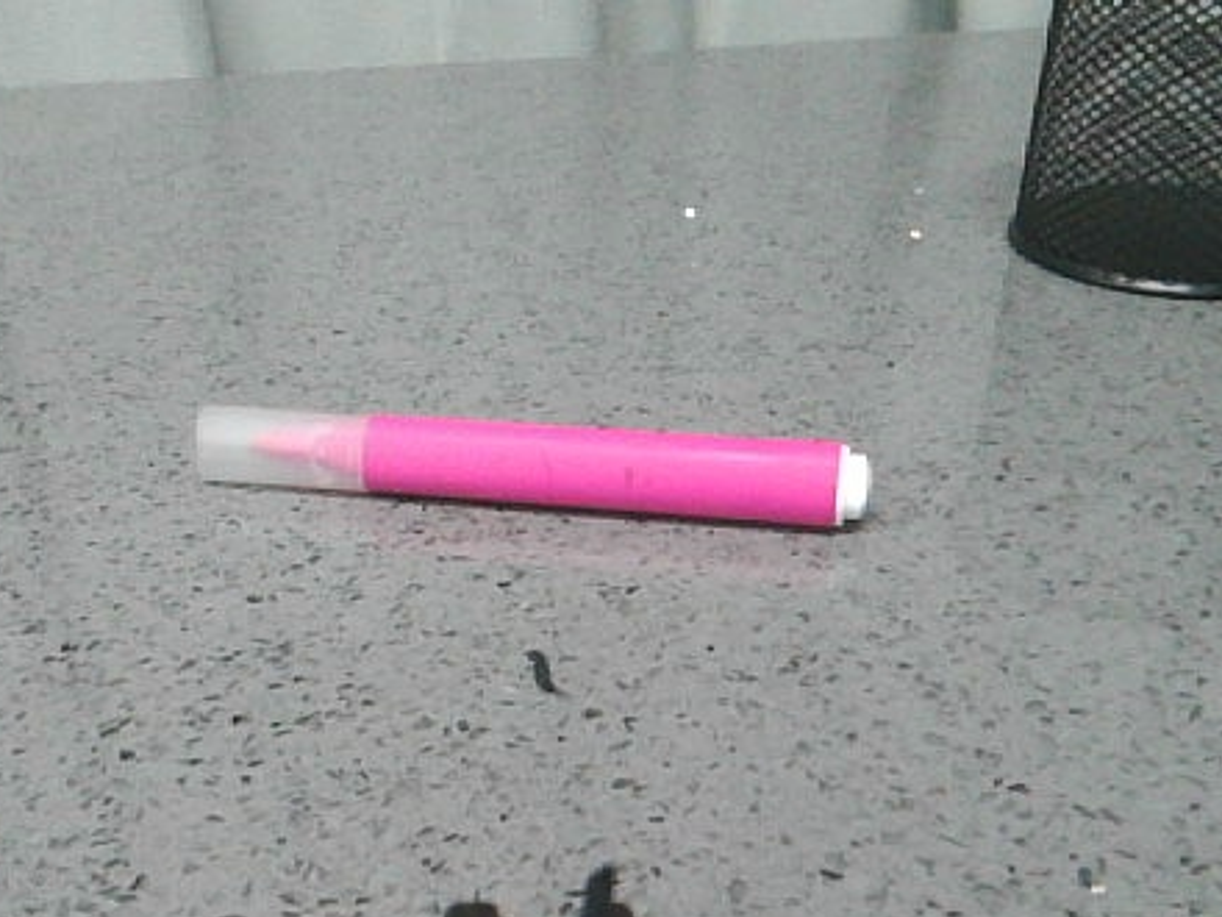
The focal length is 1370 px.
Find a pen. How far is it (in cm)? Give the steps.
Pixel: (565, 465)
Edge pixels: (197, 448), (870, 488)
Apparent size = √((870 − 197)² + (488 − 448)²) = 674 px
Real size ≈ 13.5 cm
Distance = focal length × real size / apparent size = 1370 × 13.5 / 674 = 27.4 cm
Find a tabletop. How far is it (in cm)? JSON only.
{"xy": [65, 835], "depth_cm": 19.9}
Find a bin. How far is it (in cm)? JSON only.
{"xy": [1203, 140], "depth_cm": 33.6}
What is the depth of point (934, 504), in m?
0.268
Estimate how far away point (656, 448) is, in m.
0.258
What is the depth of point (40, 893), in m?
0.190
